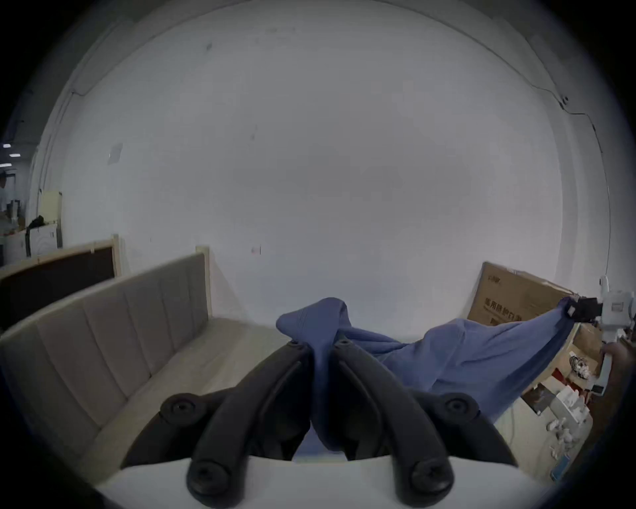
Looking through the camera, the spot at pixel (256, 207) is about 82.2 centimeters away.
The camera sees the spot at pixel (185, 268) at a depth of 67.4 centimeters.
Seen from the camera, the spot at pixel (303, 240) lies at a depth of 84.2 centimeters.
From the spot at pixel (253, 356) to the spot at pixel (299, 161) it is 87.8 centimeters.
